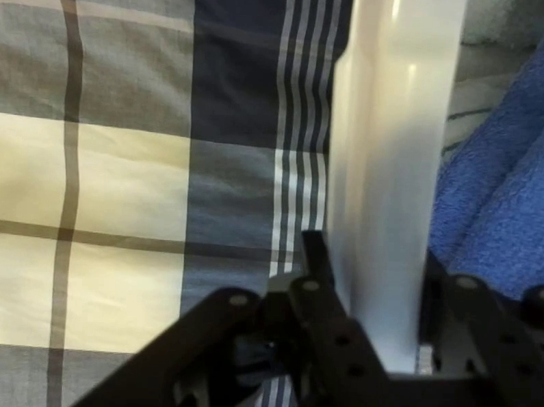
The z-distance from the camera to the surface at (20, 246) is 13.3 inches.
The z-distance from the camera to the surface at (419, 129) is 4.9 inches.
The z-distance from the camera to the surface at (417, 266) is 5.4 inches.
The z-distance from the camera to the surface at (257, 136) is 13.8 inches.
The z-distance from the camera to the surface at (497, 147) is 10.3 inches.
